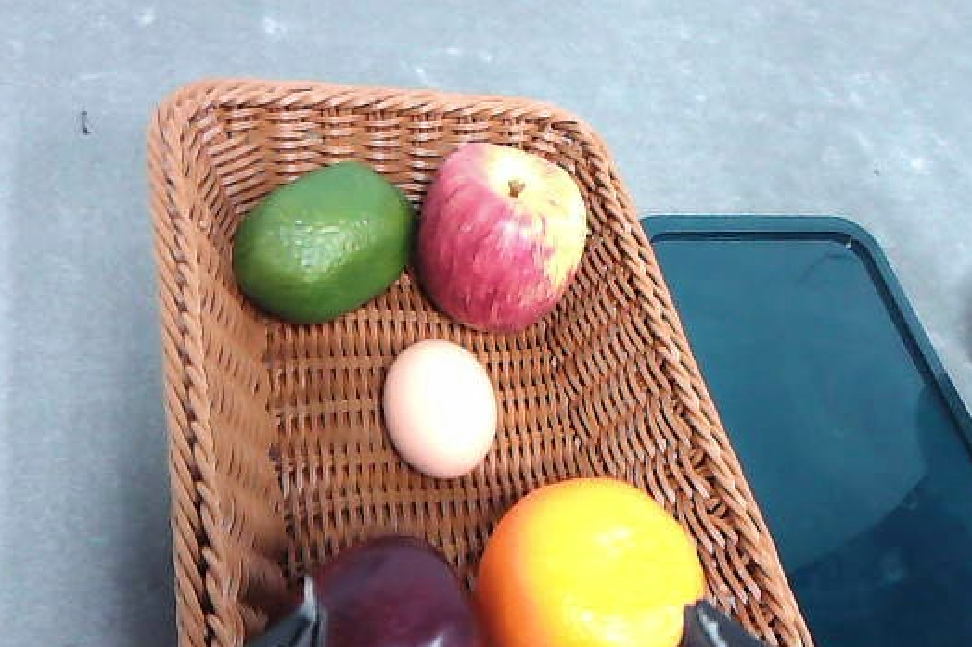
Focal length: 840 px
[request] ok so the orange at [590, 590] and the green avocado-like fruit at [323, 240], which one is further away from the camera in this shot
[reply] The green avocado-like fruit
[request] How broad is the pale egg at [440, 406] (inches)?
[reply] Approximately 1.7 inches
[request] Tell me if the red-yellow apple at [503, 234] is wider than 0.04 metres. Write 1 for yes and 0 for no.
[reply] 1
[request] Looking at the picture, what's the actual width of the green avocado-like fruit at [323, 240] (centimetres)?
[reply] Approximately 5.3 centimetres
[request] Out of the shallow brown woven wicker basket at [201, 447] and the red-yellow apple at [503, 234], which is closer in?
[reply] The shallow brown woven wicker basket
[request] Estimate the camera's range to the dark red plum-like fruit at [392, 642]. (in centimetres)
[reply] Approximately 24.5 centimetres
